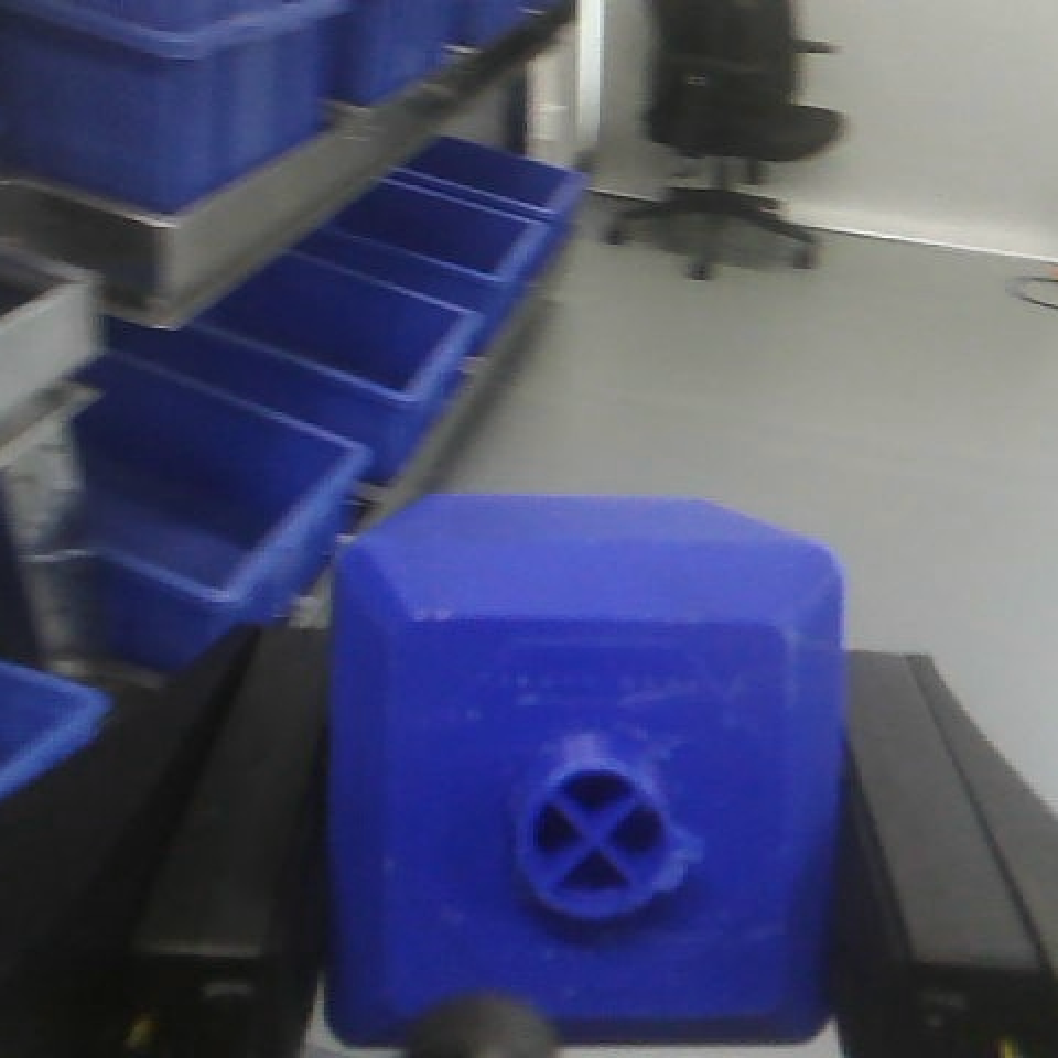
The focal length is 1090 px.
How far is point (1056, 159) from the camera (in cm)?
311.4
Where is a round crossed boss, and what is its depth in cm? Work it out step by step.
Location: (602, 843)
Opposite edges: (558, 774), (634, 909)
Size in the image = √((634 - 558)² + (909 - 774)²) = 155 px
Real size ≈ 1.3 cm
Distance = focal length · real size / size in the image = 1090 · 1.3 / 155 = 9.1 cm
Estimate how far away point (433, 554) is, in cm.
9.4
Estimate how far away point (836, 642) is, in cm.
9.2
